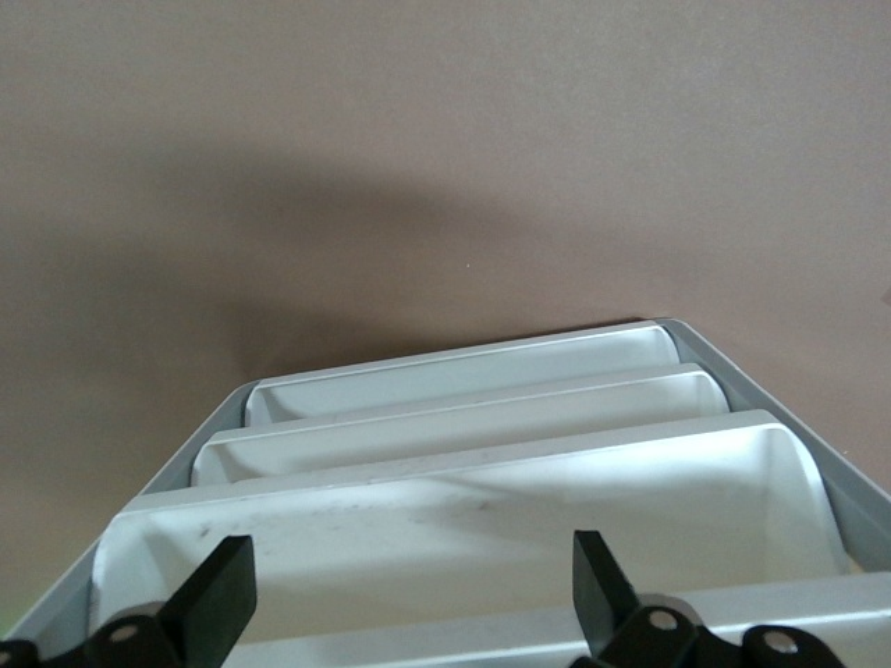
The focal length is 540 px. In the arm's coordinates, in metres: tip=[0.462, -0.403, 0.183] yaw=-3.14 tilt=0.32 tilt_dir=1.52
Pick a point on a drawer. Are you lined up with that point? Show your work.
Drawer: pixel (460, 522)
Going straight down, the gripper lands at: (424, 461)
Offset right in the picture ≈ 0.013 m
Offset up in the picture ≈ -0.025 m
Picture right, in the arm's axes = (cos(yaw), sin(yaw)) = (cos(-3.14), sin(-3.14)) = (-1.000, -0.002)
Picture up, in the arm's axes = (-sin(yaw), cos(yaw)) = (0.002, -1.000)
Move = offset right × picture right + offset up × picture up = 0.013 × (-1.000, -0.002) + (-0.025) × (0.002, -1.000) = (-0.013, 0.025) m
Goal = tip + move = (0.462, -0.403) + (-0.013, 0.025) = (0.449, -0.378) m
Length of the move = √((-0.013)² + 0.025²) = 0.028 m
Lined up (within 0.02 m)? 0.028 ≥ 0.02, so no
